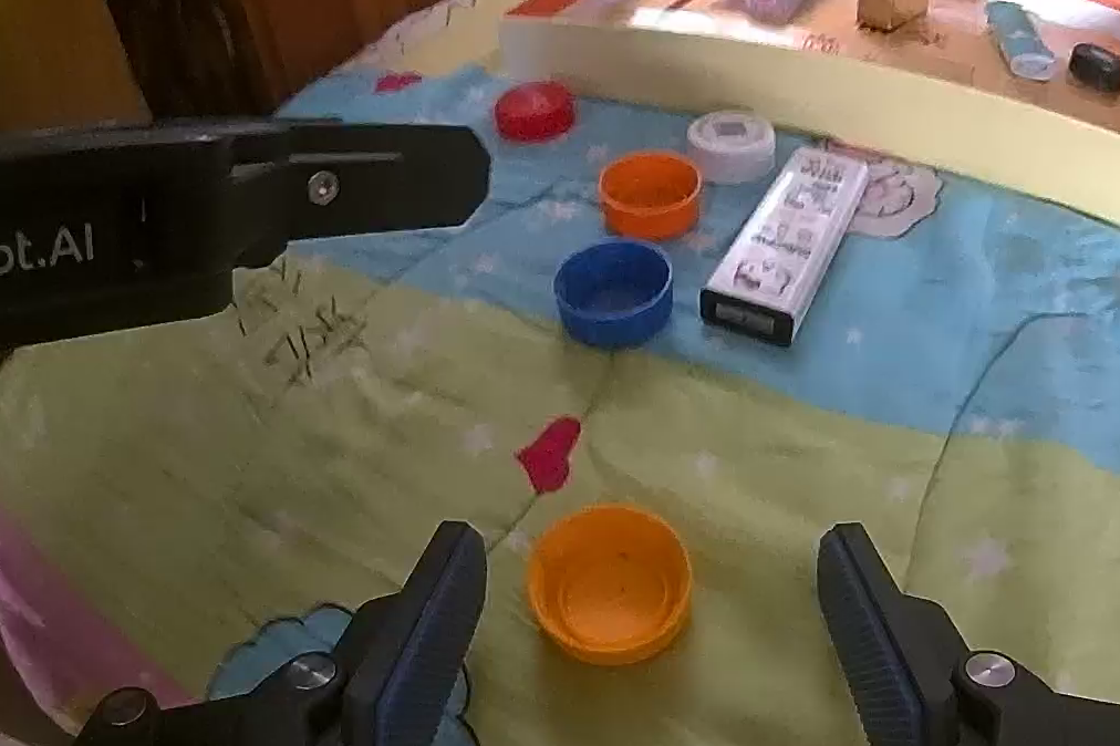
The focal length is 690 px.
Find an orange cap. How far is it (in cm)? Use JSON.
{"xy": [611, 580], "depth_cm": 12.6}
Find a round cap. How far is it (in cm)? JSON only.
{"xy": [537, 111], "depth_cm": 23.5}
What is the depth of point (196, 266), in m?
0.060
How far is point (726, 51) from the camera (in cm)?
22.0
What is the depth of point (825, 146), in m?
0.228
